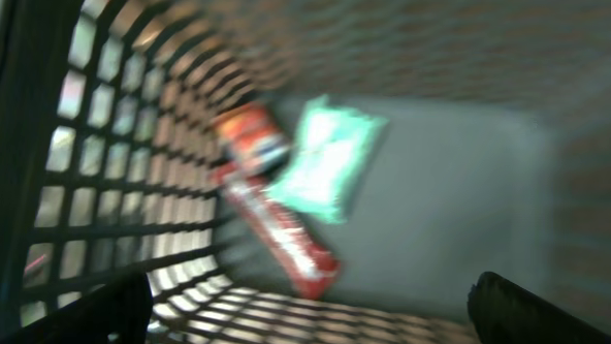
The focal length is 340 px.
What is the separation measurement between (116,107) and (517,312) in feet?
0.83

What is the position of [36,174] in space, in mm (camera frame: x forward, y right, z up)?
(182, -146, -1)

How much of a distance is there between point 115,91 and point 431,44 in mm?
237

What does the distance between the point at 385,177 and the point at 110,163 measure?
0.27 meters

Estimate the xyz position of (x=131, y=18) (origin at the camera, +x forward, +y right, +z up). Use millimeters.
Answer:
(231, -120, 106)

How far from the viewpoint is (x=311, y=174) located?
1.192 feet

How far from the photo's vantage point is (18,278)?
17.8cm

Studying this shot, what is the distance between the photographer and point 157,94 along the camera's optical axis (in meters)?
0.28

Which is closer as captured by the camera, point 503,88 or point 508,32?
point 508,32

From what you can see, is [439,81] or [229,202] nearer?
[439,81]

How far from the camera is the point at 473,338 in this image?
29.9cm

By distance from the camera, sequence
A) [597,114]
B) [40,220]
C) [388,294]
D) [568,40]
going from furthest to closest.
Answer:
[388,294] → [597,114] → [568,40] → [40,220]

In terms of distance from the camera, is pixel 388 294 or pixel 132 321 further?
pixel 388 294

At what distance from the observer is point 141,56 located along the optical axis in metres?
0.25

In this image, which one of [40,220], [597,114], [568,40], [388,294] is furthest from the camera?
[388,294]

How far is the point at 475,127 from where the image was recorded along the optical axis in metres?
0.36

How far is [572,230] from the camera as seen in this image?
0.993 feet

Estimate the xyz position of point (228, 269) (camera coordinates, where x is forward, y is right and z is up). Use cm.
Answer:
(38.0, -8.7, -11.0)

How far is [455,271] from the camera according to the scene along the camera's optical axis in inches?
13.70

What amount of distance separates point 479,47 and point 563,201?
0.602 ft

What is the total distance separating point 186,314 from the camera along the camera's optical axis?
281 mm

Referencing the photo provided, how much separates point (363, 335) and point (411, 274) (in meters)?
0.10

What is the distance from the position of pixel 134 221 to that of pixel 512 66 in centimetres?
33.0
